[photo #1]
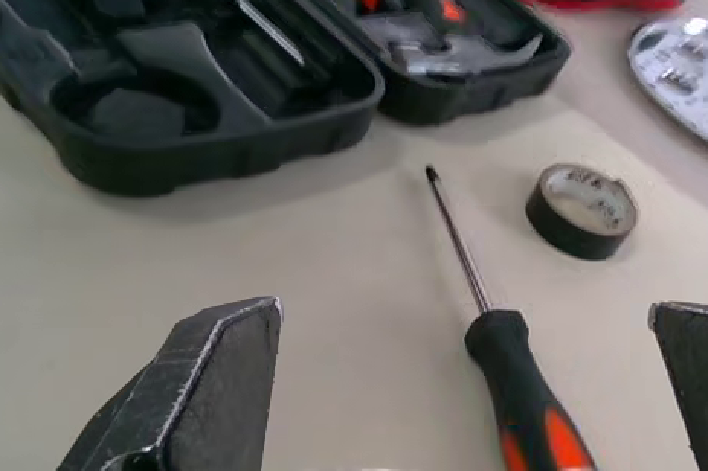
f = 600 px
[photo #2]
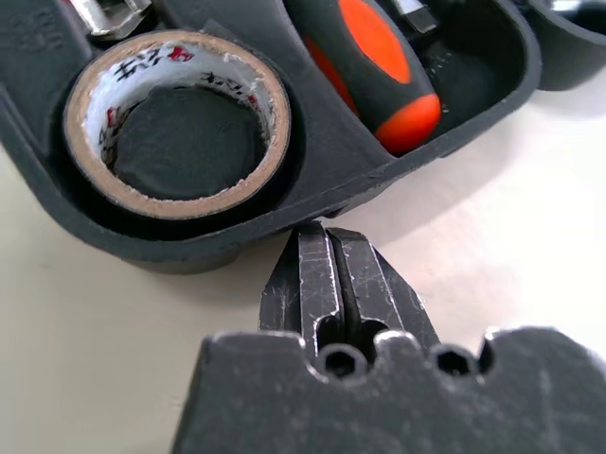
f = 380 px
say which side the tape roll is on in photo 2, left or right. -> left
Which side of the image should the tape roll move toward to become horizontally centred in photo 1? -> left
